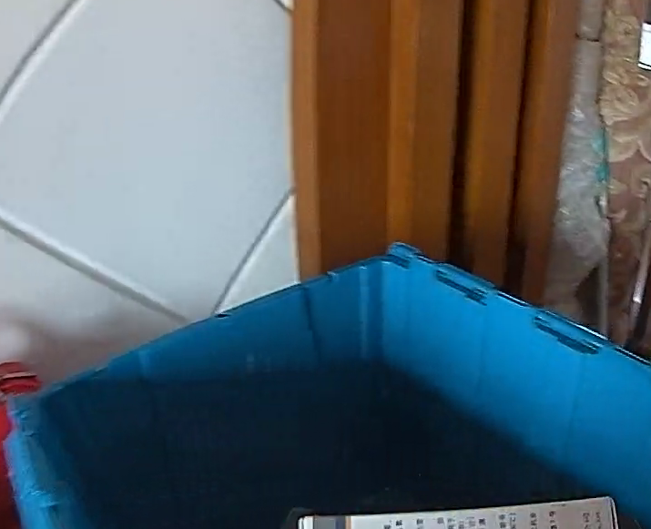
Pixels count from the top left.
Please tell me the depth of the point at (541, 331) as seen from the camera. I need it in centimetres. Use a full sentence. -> The range from the camera to the point at (541, 331) is 43.1 cm.
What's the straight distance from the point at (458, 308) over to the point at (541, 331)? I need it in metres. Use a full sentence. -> Measured in 3D, the distance from the point at (458, 308) to the point at (541, 331) is 0.093 m.
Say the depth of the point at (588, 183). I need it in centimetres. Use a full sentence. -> The z-distance from the camera to the point at (588, 183) is 98.7 cm.
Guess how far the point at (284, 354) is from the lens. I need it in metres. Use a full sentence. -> The z-distance from the camera to the point at (284, 354) is 0.533 m.
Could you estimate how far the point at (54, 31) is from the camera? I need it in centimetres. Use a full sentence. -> Relative to the camera, the point at (54, 31) sits at a depth of 56.4 cm.
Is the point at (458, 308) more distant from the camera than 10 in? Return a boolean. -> true
